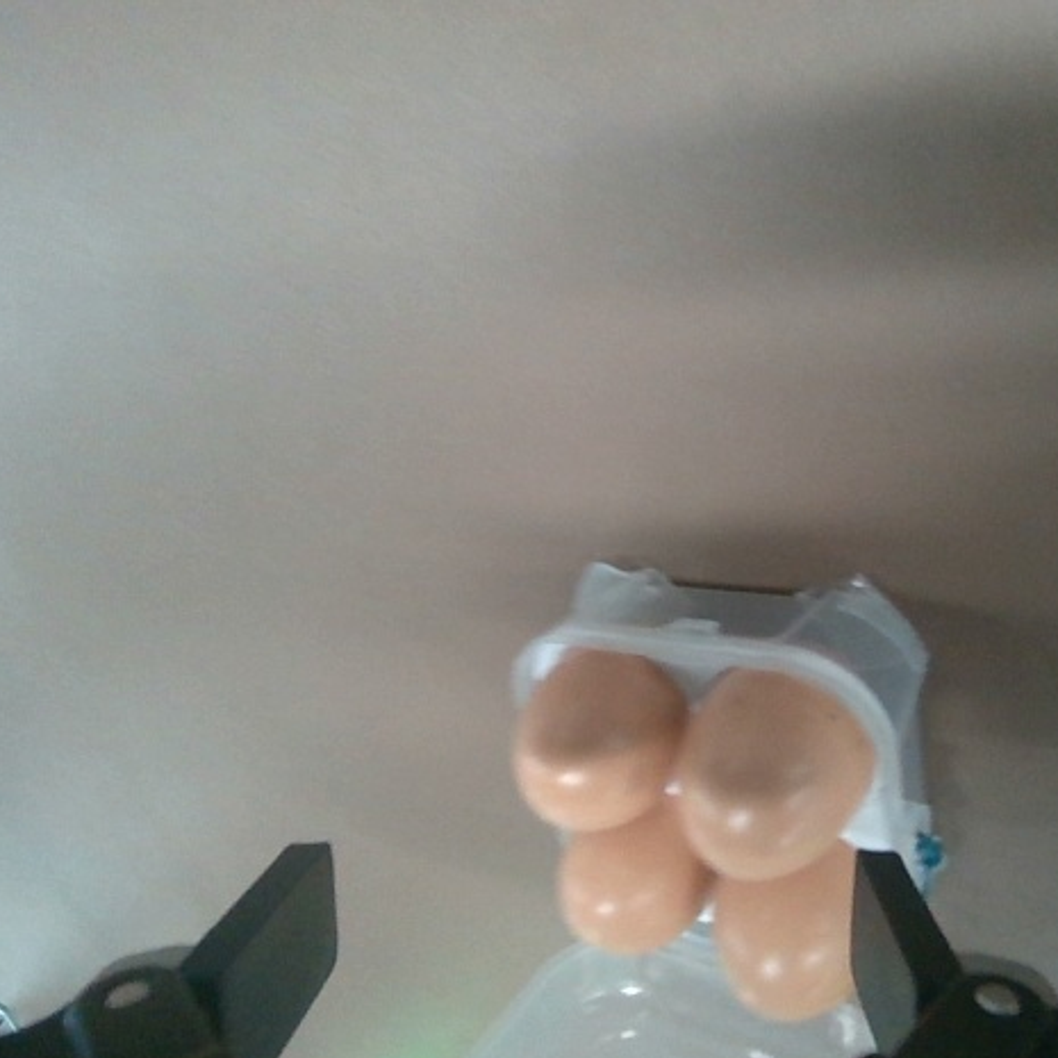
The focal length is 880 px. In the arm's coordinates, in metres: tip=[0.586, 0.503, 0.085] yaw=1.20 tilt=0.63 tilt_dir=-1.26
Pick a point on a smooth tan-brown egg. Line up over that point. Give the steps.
Smooth tan-brown egg: at (774, 767)
Where the gripper would land: (692, 753)
Gap right in the picture ≈ 0.018 m
Gap up in the picture ≈ 0.003 m
Picture right, in the arm's axes = (cos(yaw), sin(yaw)) = (cos(1.20), sin(1.20)) = (0.362, 0.932)
Picture up, in the arm's axes = (-sin(yaw), cos(yaw)) = (-0.932, 0.362)
Move = gap right * picture right + gap up * picture up = 0.018 * (0.362, 0.932) + 0.003 * (-0.932, 0.362) = (0.004, 0.018) m
New position = tip + move = (0.586, 0.503) + (0.004, 0.018) = (0.590, 0.521) m
Distance to move = sqrt(0.004^2 + 0.018^2) = 0.018 m
Lined up before moving (within 0.02 m)? 0.018 < 0.02, so yes
